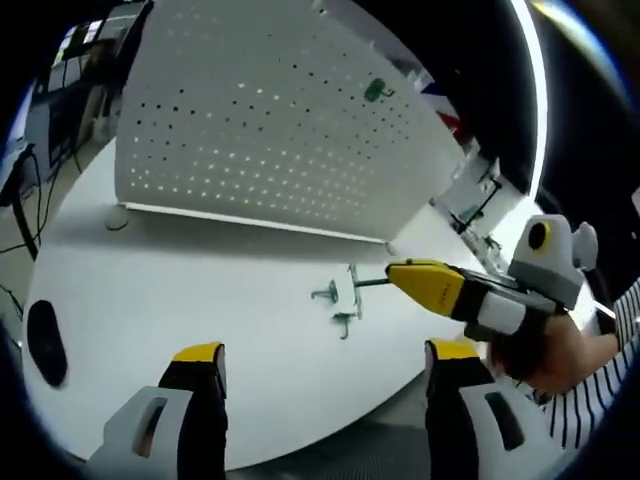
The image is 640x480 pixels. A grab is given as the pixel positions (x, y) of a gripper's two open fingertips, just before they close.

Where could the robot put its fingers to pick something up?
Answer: [[318, 286], [344, 299]]

